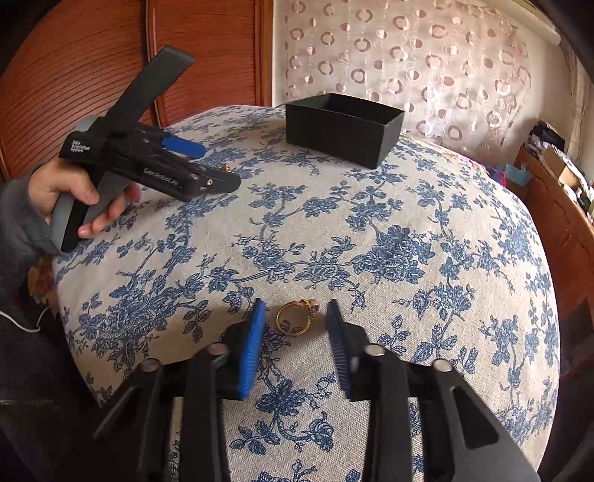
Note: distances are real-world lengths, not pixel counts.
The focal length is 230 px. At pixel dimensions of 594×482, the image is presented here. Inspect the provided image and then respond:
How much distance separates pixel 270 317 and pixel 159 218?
0.466 feet

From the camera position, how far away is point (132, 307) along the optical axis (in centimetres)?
12.4

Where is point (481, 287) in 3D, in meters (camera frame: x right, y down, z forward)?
(0.150, 0.031, 0.138)

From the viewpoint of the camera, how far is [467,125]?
4.344 feet

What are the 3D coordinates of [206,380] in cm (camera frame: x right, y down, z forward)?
(-2.9, 4.3, 6.2)

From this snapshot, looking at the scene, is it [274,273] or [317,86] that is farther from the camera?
[317,86]

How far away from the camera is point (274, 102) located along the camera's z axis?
82.98 inches

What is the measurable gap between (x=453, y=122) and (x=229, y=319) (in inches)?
87.00

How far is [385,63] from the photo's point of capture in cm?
134.7

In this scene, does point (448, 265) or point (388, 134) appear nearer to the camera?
point (448, 265)

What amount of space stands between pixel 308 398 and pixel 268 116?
0.43 metres

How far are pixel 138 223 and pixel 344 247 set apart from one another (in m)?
0.19

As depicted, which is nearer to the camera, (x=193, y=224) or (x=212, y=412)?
(x=212, y=412)

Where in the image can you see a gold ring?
(296, 318)

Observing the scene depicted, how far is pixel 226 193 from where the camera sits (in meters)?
0.20

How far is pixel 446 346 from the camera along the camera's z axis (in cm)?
11.1

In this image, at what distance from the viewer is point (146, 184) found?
131 millimetres

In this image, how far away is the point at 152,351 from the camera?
4.19 inches
